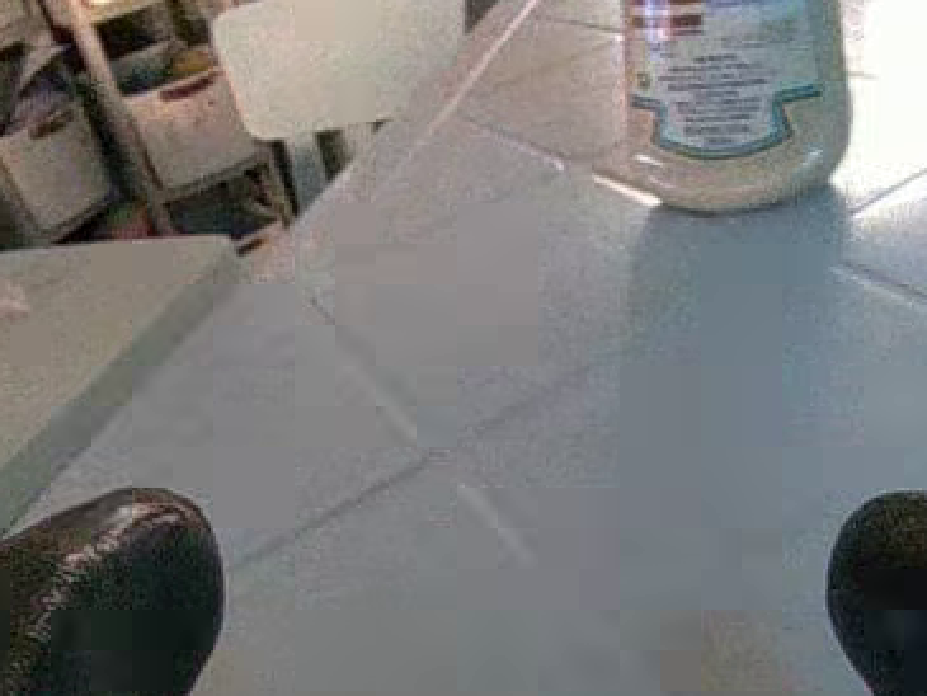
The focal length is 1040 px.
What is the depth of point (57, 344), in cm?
98.5
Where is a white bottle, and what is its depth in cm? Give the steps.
Location: (737, 67)
Edge pixels: (628, 45), (839, 41)
Size in pixels = sqrt((839 - 628)^2 + (45 - 41)^2) = 211 px
Actual size ≈ 5.4 cm
Depth = focal length * actual size / size in pixels = 1040 * 5.4 / 211 = 26.6 cm
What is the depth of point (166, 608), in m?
0.092
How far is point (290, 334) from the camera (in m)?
0.288
